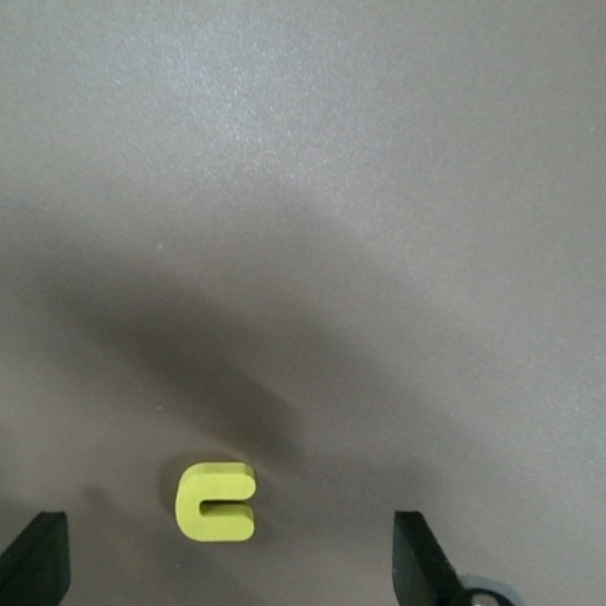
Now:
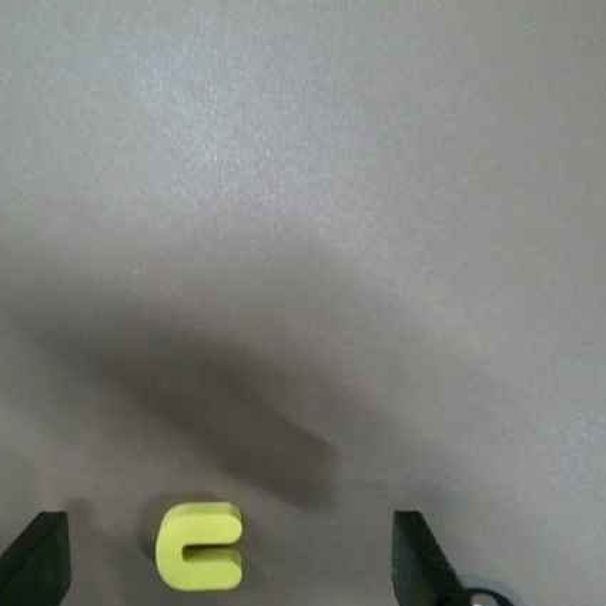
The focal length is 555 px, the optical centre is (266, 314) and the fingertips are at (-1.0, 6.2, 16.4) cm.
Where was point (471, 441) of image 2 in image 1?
[470, 410]
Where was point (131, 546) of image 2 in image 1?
[152, 500]
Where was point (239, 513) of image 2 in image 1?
[253, 473]
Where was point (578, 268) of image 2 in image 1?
[579, 251]
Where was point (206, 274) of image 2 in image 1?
[226, 249]
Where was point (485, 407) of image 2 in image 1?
[485, 379]
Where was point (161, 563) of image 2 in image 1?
[180, 516]
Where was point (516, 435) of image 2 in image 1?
[513, 406]
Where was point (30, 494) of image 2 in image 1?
[47, 457]
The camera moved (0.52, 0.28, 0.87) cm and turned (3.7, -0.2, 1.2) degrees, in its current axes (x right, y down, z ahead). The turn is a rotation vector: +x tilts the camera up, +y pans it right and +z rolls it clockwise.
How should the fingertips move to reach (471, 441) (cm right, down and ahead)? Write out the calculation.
Match in image 1: (470, 410)
Lens distortion: small
Without the rotation = (470, 410) rotated by (-3.7, 0.2, -1.2) degrees = (477, 443)
Disparity in x = 477 - 471 = 6 px, too small to triangulate
Depth by eye ~ 16.4 cm
Right of the camera = (x - centre x) * depth / focal length = (471 - 266) * 16.4 / 555 = 6.1 cm
Down from the camera = (y - centre y) * depth / focal length = (441 - 314) * 16.4 / 555 = 3.8 cm
From the fingertips = (right, down, depth) - fingertips = (6.1, 3.8, 16.4) - (-1.0, 6.2, 16.4) = (7.1, -2.4, 0.0) cm
Is that point where the fingertips would close? no
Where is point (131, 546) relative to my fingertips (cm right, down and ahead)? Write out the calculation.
Match in image 1: (152, 500)
Lens distortion: small
Without the rotation = (152, 500) rotated by (-3.7, 0.2, -1.2) degrees = (156, 543)
Disparity in x = 156 - 131 = 25 px
Pixels from centre = 156 - 266 = -110 px
Depth = (focal length * move right - pixels from centre * move ahead) / disparity = (555 * 0.52 - (-110) * 0.87) / 25 = (288.6 - (-95.7)) / 25 = 384.3 / 25 = 15.4 cm
Right of the camera = (x - centre x) * depth / focal length = (131 - 266) * 15.4 / 555 = -3.7 cm
Down from the camera = (y - centre y) * depth / focal length = (546 - 314) * 15.4 / 555 = 6.4 cm
From the fingertips = (right, down, depth) - fingertips = (-3.7, 6.4, 15.4) - (-1.0, 6.2, 16.4) = (-2.7, 0.2, -1.0) cm
Is that point where the fingertips would close? maybe
